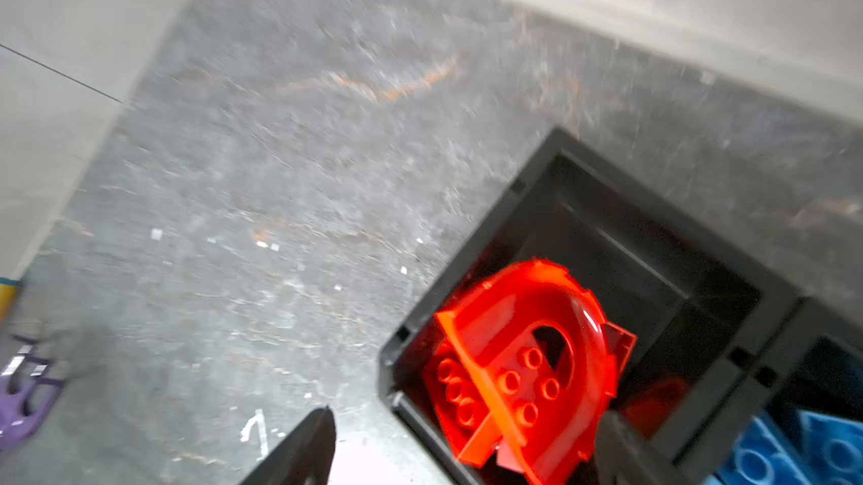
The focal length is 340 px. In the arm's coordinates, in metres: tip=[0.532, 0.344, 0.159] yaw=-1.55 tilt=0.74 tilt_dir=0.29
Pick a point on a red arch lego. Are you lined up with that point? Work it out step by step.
Red arch lego: pixel (527, 365)
Spot straight below the gripper: (497, 382)
Gap right in the image ≈ 0.014 m
Gap up in the image ≈ 0.007 m
Image right, in the arm's axes = (cos(yaw), sin(yaw)) = (cos(-1.55), sin(-1.55)) = (0.021, -1.000)
Image up, in the arm's axes = (-sin(yaw), cos(yaw)) = (1.000, 0.021)
Move = gap right × image right + gap up × image up = 0.014 × (0.021, -1.000) + 0.007 × (1.000, 0.021) = (0.007, -0.014) m
Goal = tip + move = (0.532, 0.344) + (0.007, -0.014) = (0.539, 0.330) m
Length of the move = √(0.007² + (-0.014)²) = 0.016 m
Lined up (within 0.02 m)? 0.016 < 0.02, so yes
